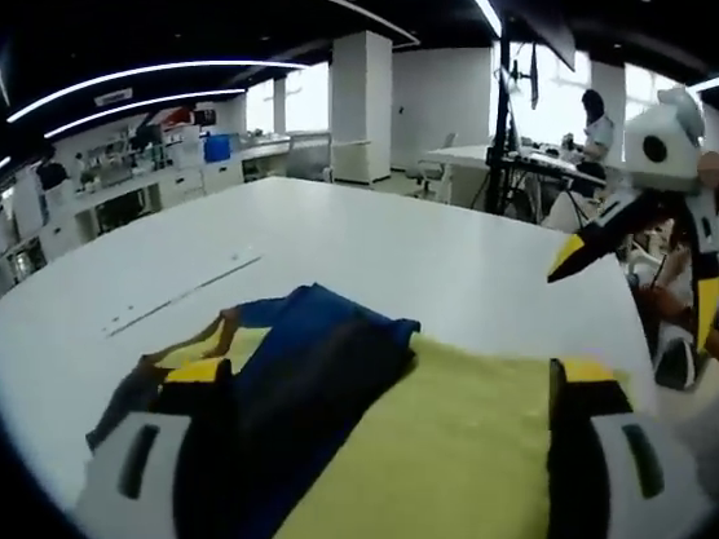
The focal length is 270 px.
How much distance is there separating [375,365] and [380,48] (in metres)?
4.855

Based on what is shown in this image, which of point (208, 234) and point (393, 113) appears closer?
point (208, 234)

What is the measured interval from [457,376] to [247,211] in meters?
0.635

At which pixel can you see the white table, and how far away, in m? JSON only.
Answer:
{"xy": [387, 242], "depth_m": 0.470}

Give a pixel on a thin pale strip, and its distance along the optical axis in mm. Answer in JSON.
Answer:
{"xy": [181, 292], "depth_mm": 341}

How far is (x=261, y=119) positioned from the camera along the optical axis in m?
5.780

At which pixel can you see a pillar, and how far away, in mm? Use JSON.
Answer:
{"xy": [362, 106], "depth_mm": 3738}

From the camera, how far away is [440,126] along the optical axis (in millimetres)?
4214

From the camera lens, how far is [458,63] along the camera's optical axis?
3513 mm

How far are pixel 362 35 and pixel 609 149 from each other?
384.6 cm

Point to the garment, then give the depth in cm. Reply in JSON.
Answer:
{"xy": [311, 384], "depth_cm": 19.9}

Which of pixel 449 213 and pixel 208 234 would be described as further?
pixel 449 213

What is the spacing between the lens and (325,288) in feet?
1.135

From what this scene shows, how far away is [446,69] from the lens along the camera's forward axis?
3.663 metres

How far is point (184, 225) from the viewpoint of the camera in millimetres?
594

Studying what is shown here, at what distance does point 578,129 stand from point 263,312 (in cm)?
483.6

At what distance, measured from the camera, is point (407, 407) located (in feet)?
0.637

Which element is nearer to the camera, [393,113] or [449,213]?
[449,213]

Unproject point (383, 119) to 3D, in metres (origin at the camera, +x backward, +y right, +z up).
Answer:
(-4.073, 0.358, 2.500)

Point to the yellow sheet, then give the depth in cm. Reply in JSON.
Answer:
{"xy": [454, 463], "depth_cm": 14.7}

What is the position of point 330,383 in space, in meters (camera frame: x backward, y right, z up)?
(-0.202, -0.024, -0.090)

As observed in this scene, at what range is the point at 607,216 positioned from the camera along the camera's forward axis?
168 mm
